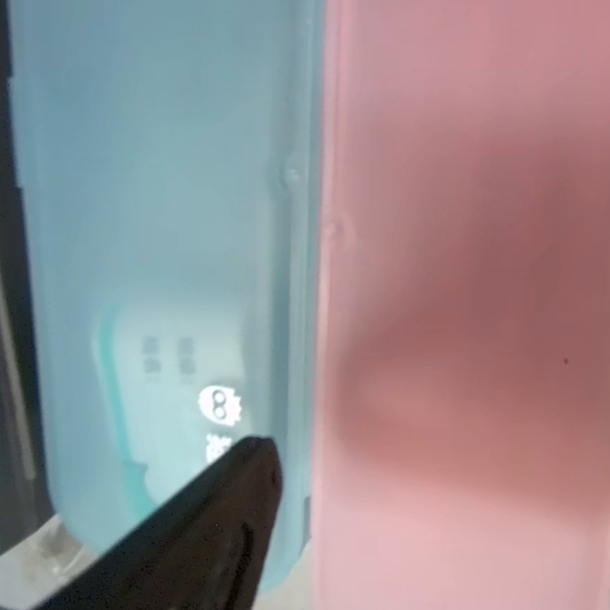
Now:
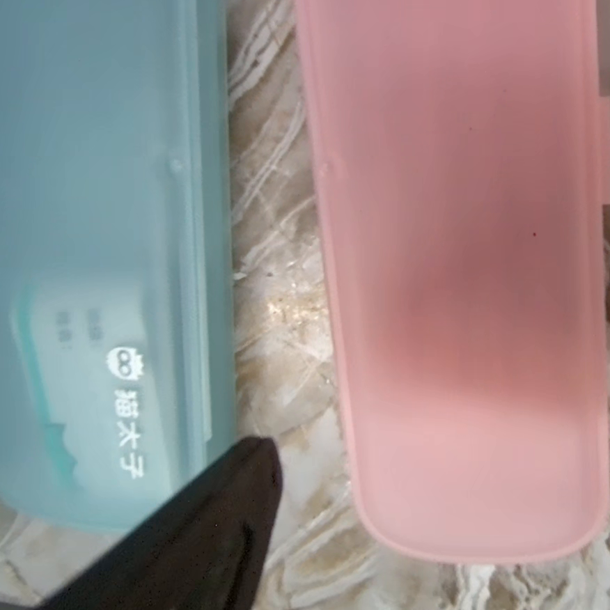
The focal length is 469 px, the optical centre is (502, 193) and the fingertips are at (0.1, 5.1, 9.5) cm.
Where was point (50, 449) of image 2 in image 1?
[129, 490]
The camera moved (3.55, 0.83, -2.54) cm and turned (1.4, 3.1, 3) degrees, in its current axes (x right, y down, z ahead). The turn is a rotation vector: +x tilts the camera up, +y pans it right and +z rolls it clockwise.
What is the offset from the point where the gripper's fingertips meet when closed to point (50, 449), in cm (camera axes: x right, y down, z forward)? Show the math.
In image 1: (129, 490)
Lens distortion: small
With the camera's turn undone = (129, 490) rotated by (-1.4, -3.1, -3) degrees = (96, 542)
Disparity in y = 542 − 449 = 93 px
Pixels from centre = 542 − 193 = 349 px
Depth = (focal length × move down − pixels from centre × move ahead) ÷ disparity = (469 × 0.83 − 349 × (-2.54)) ÷ 93 = (389.27 − (-886.46)) ÷ 93 = 1275.73 ÷ 93 = 13.7 cm
Right of the camera ≈ -13.3 cm
Down from the camera ≈ 6.9 cm
Offset = (right, down, depth) − fingertips = (-13.3, 6.9, 13.7) − (0.1, 5.1, 9.5) = (-13.4, 1.8, 4.2) cm
Would closing now pinch that exact spot? no
